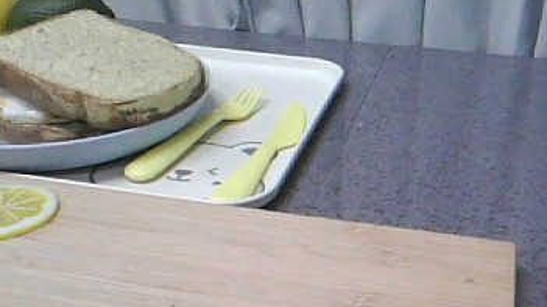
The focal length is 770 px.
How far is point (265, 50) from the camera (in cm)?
73.5
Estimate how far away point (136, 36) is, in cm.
55.7
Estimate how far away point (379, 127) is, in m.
0.587
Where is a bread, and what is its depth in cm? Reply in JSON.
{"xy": [95, 70], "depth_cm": 50.7}
